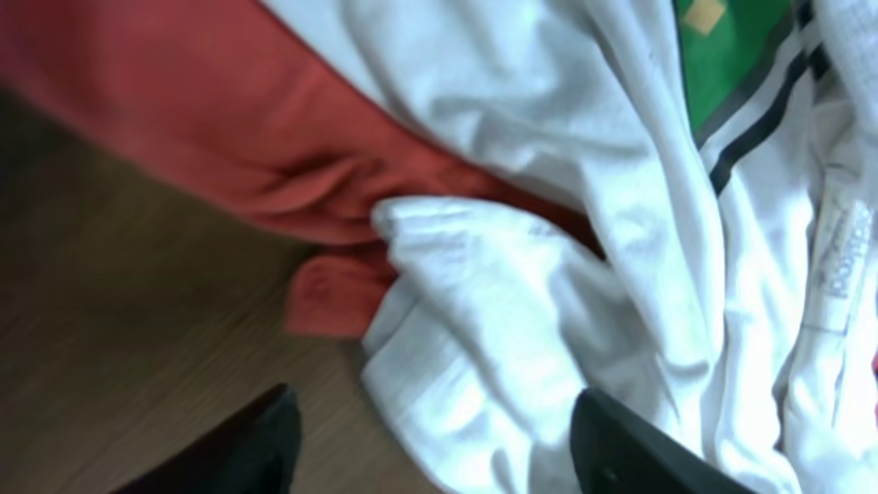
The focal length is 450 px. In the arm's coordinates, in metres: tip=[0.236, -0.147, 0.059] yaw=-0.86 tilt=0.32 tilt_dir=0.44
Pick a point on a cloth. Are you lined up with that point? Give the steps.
Cloth: pixel (214, 102)
Spot straight below the gripper: (420, 329)
Gap right in the picture ≈ -0.064 m
Gap up in the picture ≈ 0.072 m
Picture right, in the arm's axes = (cos(yaw), sin(yaw)) = (cos(-0.86), sin(-0.86)) = (0.652, -0.758)
Picture up, in the arm's axes = (-sin(yaw), cos(yaw)) = (0.758, 0.652)
Move = gap right × picture right + gap up × picture up = -0.064 × (0.652, -0.758) + 0.072 × (0.758, 0.652) = (0.013, 0.095) m
Target = tip + move = (0.236, -0.147) + (0.013, 0.095) = (0.249, -0.052) m
Length of the move = √(0.013² + 0.095²) = 0.096 m
Lined up (within 0.02 m)? 0.096 ≥ 0.02, so no
